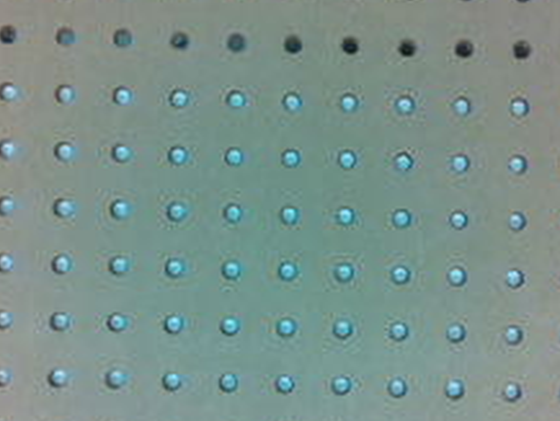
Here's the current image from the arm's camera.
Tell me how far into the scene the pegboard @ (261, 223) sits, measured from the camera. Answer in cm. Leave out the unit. 35.3
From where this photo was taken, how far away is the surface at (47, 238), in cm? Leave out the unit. 35.1
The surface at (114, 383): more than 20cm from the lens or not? yes
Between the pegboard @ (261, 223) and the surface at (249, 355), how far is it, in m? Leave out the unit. 0.059
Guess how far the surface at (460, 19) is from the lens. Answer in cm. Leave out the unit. 36.1
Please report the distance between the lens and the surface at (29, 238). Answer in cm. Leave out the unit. 35.0
